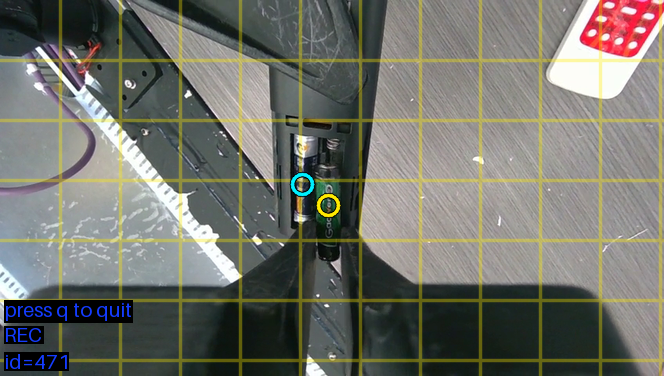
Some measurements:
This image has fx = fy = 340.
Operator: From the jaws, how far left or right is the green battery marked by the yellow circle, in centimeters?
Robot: Right by 0.1 centimeters.
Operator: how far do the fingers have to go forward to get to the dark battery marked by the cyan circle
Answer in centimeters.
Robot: 0.8 centimeters.
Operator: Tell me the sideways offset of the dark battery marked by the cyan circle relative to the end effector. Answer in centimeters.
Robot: Left by 1.0 centimeters.
